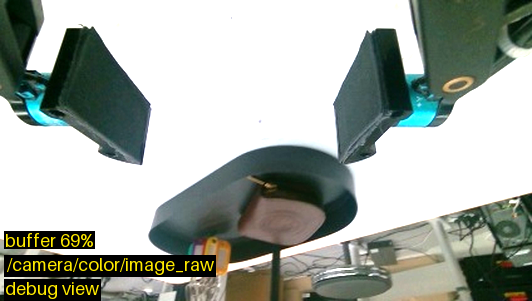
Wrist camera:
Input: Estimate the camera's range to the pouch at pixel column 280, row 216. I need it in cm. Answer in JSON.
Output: {"answer_cm": 30.4}
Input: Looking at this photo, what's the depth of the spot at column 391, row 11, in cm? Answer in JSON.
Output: {"answer_cm": 16.2}
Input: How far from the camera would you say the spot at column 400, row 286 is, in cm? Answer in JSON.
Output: {"answer_cm": 154.3}
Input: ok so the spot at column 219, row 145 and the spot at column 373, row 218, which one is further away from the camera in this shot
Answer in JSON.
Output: {"answer": "spot at column 373, row 218"}
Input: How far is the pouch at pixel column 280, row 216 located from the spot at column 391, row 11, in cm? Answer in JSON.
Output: {"answer_cm": 22.0}
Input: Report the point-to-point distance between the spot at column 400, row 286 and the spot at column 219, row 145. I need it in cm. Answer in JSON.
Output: {"answer_cm": 170.9}
